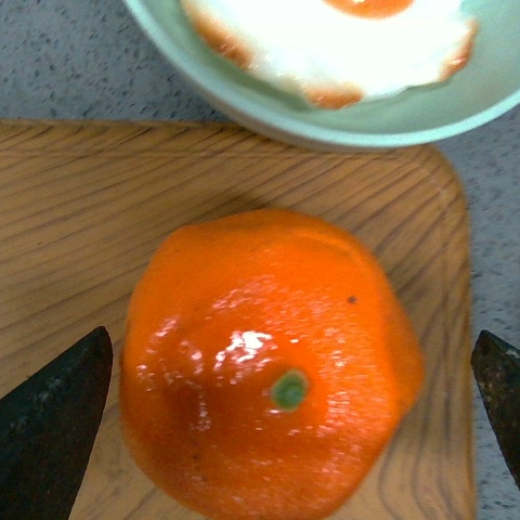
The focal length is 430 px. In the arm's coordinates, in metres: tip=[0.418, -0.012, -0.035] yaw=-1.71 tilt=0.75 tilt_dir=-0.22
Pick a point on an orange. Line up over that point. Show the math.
Orange: pixel (272, 363)
Where the gripper would land: (292, 344)
Gap right in the image ≈ -0.008 m
Gap up in the image ≈ -0.004 m
Image right, in the arm's axes = (cos(yaw), sin(yaw)) = (cos(-1.71), sin(-1.71)) = (-0.139, -0.990)
Image up, in the arm's axes = (-sin(yaw), cos(yaw)) = (0.990, -0.139)
Move = gap right · image right + gap up · image up = -0.008 · (-0.139, -0.990) + (-0.004) · (0.990, -0.139) = (-0.003, 0.008) m
Target = tip + move = (0.418, -0.012) + (-0.003, 0.008) = (0.415, -0.004) m
Distance to move = √((-0.003)² + 0.008²) = 0.009 m
Already lined up (within 0.02 m)? 0.009 < 0.02, so yes
